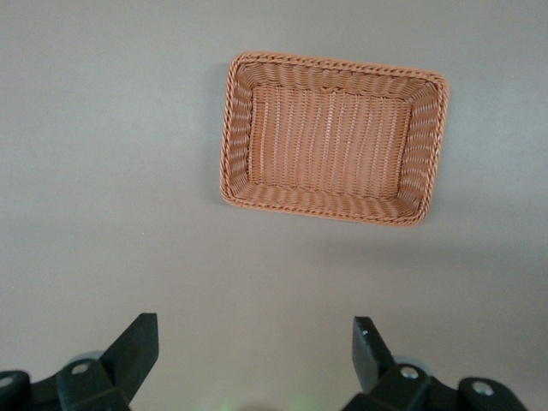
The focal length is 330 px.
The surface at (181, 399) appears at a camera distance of 68.7 centimeters.
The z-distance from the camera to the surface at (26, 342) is 68.0 centimeters.
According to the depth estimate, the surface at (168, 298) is 64.9 centimeters from the camera.
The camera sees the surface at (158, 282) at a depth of 64.4 centimeters.
